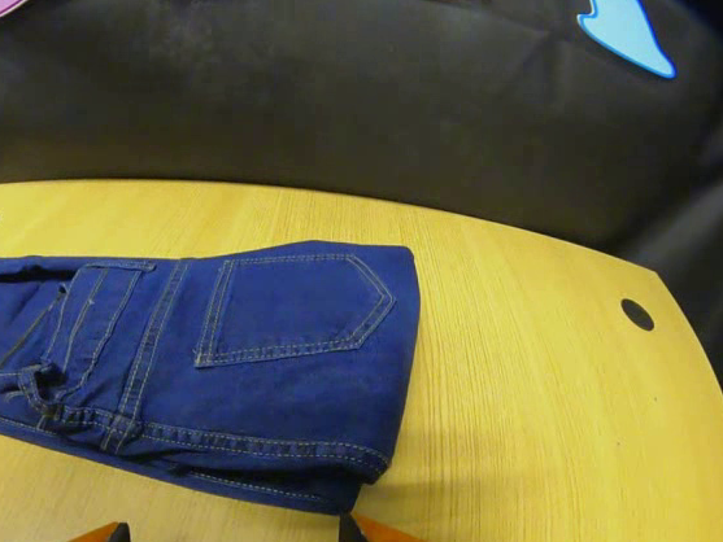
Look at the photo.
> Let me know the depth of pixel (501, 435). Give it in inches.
Approximately 10.7 in.
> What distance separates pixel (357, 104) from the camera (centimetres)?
It's roughly 45.5 cm from the lens.
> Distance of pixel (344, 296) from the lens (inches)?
Estimated at 10.8 in.
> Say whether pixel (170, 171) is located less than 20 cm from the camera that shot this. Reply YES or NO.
NO
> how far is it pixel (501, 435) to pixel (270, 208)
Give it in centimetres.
I get 37.4 cm.
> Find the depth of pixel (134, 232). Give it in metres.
Around 0.410 m.
